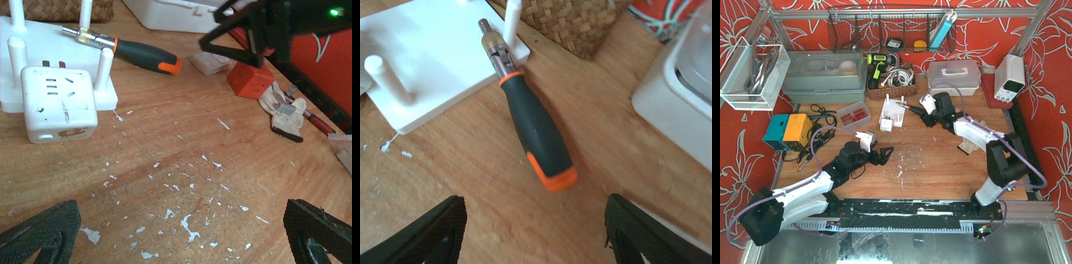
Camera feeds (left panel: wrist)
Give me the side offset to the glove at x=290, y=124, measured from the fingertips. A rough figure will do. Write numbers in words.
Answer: Right: twenty-two centimetres.
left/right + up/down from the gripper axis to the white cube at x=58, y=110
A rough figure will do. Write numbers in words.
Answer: Left: eleven centimetres / up: one centimetre.
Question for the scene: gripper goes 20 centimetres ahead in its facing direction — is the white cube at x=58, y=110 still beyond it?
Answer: No.
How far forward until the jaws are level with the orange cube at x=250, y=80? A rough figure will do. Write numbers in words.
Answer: Thirty-four centimetres.
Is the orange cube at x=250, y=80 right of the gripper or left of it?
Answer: Right.
